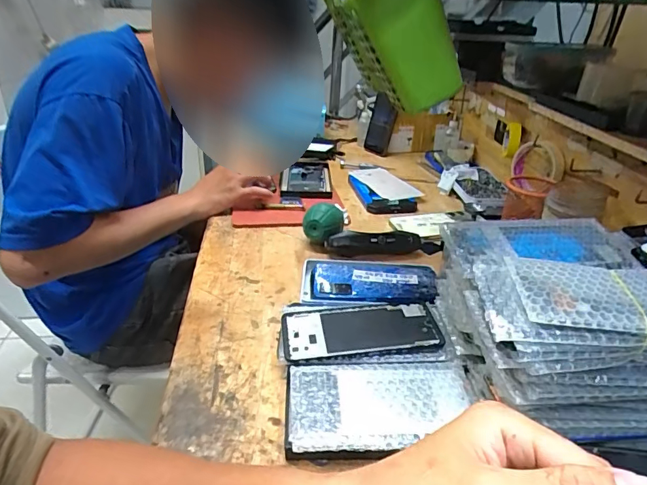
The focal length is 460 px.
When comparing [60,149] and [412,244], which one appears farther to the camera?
[412,244]

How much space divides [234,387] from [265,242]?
0.912ft

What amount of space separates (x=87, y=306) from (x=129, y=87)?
34.5 centimetres

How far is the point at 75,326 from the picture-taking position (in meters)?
0.73

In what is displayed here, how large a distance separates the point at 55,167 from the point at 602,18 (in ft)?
2.85

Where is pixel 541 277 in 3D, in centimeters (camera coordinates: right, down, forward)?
(17.2, 2.8, 36.1)

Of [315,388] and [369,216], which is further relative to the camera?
[369,216]

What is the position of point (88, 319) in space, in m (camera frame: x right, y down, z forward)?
(-0.373, 0.123, 0.725)

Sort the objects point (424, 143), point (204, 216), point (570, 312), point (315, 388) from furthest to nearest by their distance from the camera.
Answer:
point (424, 143)
point (204, 216)
point (315, 388)
point (570, 312)

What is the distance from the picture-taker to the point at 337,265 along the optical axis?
1.978 ft

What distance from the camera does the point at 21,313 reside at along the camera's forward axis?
70.5cm

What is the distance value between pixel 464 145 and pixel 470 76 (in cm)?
15.8

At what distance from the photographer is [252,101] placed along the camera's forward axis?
1.00m

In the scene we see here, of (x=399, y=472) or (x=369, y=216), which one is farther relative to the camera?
(x=369, y=216)

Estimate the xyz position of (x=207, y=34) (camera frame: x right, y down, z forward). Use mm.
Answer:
(-230, -411, 903)

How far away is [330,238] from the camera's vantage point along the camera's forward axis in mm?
635

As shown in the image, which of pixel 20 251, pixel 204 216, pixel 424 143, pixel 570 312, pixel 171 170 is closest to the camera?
pixel 570 312

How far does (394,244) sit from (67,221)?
429 millimetres

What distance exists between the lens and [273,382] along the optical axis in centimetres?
44.6

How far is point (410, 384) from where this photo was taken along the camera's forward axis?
0.42 meters

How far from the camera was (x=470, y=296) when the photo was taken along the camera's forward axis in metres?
0.40

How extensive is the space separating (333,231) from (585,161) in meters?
0.36

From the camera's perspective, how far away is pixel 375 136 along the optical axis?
112.0cm
